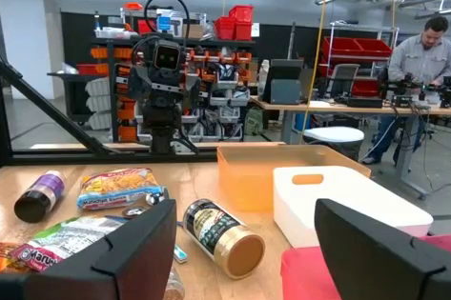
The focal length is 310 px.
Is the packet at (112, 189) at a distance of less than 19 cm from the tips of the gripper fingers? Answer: nope
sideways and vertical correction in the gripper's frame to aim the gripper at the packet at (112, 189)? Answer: 18.1 cm to the left, 17.2 cm down
